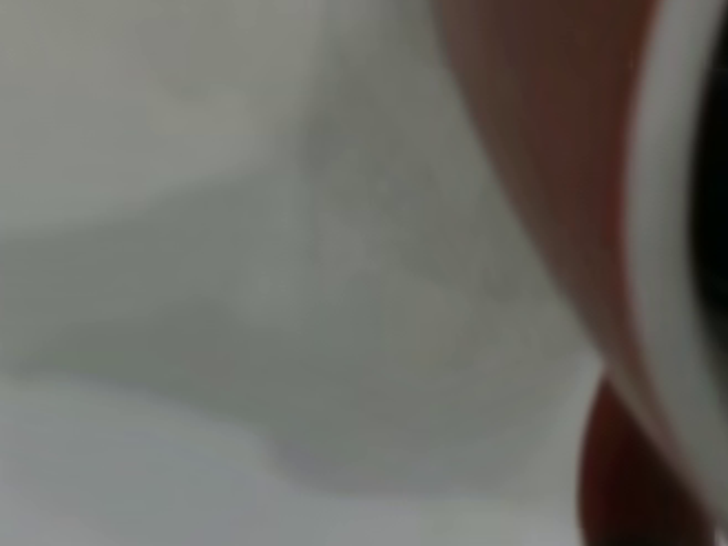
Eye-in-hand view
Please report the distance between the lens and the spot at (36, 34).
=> About 16.9 centimeters.
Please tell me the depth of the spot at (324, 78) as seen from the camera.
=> About 17.1 centimeters.
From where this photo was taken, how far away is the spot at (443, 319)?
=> About 18.8 centimeters.
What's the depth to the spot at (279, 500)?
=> About 20.4 centimeters.
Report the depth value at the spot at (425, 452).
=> About 19.9 centimeters.
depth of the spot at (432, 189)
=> About 17.8 centimeters.
